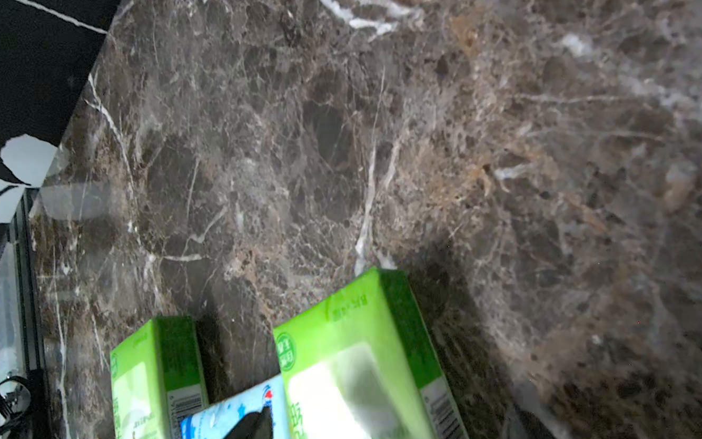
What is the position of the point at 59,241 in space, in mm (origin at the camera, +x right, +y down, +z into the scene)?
(-284, 20, 376)

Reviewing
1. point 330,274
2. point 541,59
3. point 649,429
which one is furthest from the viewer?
point 330,274

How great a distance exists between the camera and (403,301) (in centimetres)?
11.5

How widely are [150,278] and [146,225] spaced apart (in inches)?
1.45

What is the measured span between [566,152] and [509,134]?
1.9 centimetres

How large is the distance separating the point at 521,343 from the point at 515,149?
0.058 meters

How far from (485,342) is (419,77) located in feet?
0.310

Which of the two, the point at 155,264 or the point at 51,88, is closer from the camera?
the point at 155,264

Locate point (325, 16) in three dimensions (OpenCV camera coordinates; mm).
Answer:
(-11, -92, 174)

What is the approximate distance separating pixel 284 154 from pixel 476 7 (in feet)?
0.347

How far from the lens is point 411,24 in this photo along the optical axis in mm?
143

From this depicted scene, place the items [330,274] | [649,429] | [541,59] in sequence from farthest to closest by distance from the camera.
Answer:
[330,274] → [541,59] → [649,429]

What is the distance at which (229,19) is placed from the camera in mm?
226

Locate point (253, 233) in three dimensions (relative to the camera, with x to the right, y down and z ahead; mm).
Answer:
(-50, 7, 192)

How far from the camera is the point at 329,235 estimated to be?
159mm

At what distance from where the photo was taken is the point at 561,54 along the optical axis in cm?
10.7

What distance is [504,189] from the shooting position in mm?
113

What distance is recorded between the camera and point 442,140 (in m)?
0.129

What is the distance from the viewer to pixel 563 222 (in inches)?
4.00

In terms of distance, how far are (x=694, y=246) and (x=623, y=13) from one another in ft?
0.211

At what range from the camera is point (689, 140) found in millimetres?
85

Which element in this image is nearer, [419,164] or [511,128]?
[511,128]

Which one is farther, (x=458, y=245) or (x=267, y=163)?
(x=267, y=163)
